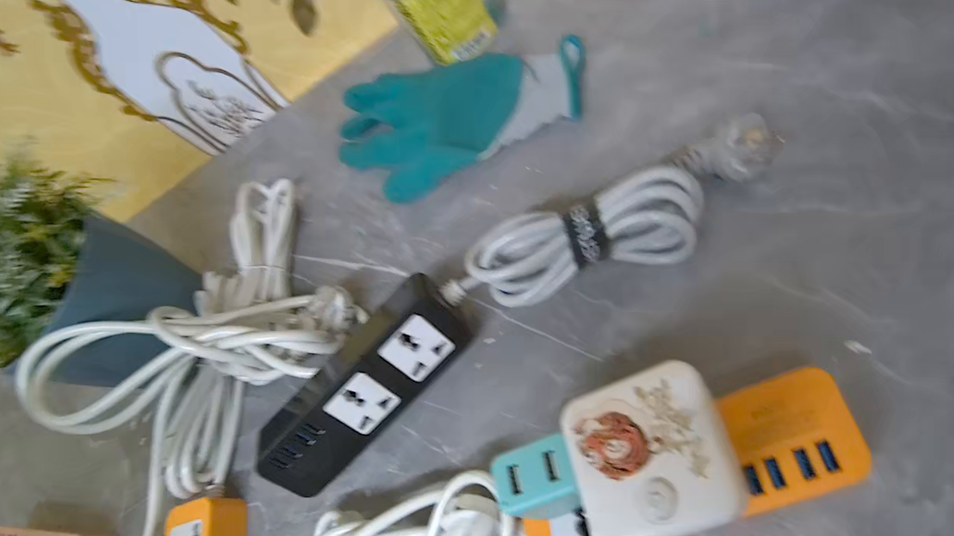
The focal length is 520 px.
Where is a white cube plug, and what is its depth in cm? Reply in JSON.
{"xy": [649, 458], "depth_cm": 20.1}
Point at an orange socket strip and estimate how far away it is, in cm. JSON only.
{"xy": [796, 441], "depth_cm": 22.7}
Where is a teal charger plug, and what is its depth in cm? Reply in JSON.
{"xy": [532, 479], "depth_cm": 23.2}
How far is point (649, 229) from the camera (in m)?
0.296
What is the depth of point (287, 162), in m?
0.526
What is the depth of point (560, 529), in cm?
26.5
